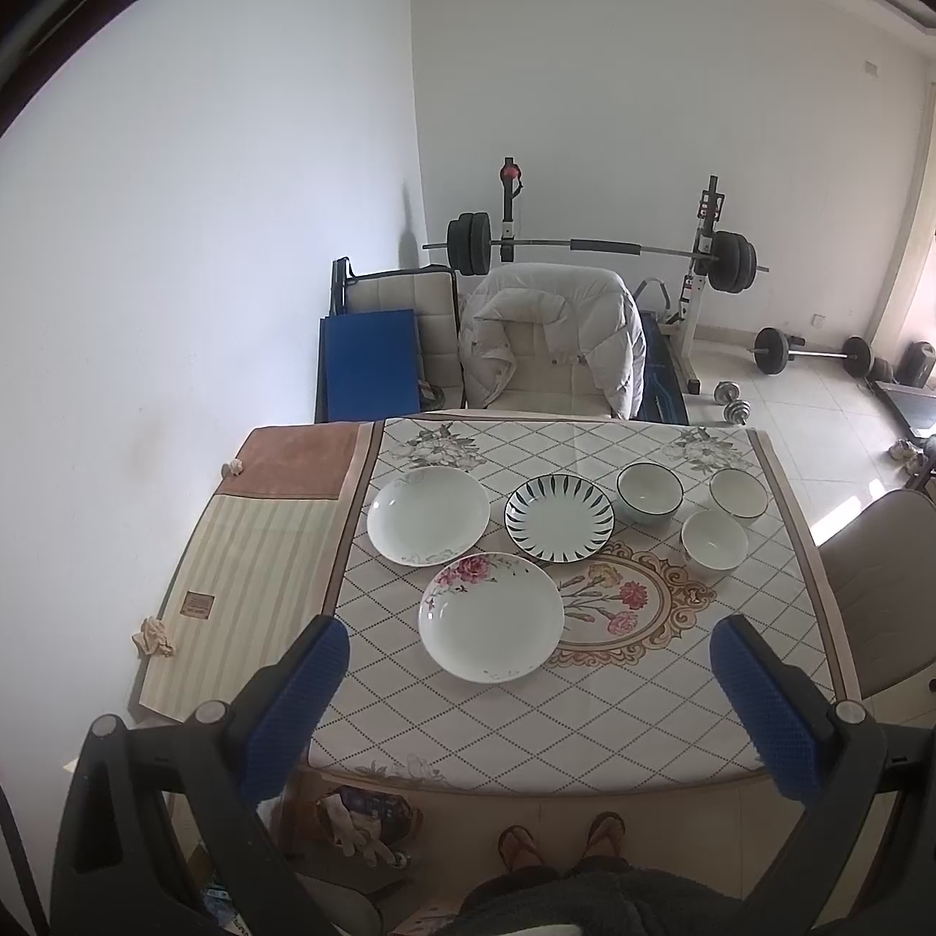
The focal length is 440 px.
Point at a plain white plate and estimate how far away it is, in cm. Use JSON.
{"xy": [429, 513], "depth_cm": 76.7}
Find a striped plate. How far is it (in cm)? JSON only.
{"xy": [559, 517], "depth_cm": 76.0}
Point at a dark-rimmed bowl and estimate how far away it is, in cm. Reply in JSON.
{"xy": [649, 492], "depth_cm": 79.0}
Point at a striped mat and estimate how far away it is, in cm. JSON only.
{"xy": [237, 577], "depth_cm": 66.7}
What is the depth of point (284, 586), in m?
0.66
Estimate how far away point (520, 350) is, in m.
1.38
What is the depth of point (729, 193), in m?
1.84
